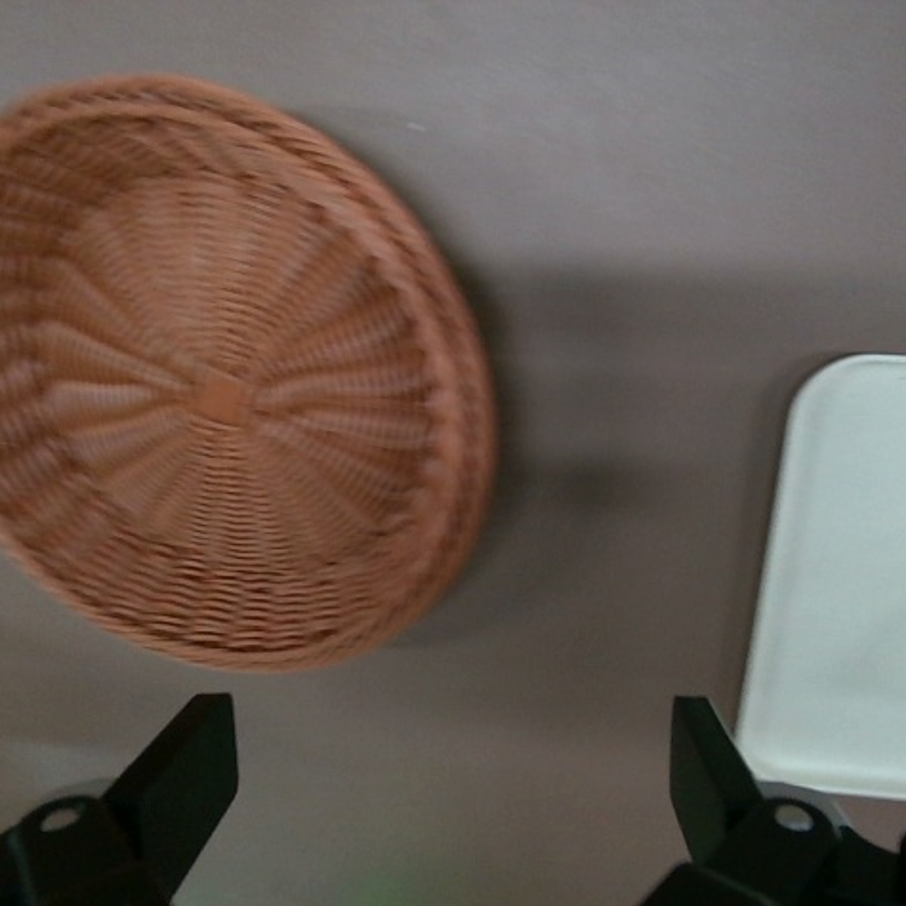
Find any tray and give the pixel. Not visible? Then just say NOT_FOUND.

(872, 573)

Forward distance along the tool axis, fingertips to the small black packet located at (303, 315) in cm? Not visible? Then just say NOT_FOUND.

NOT_FOUND

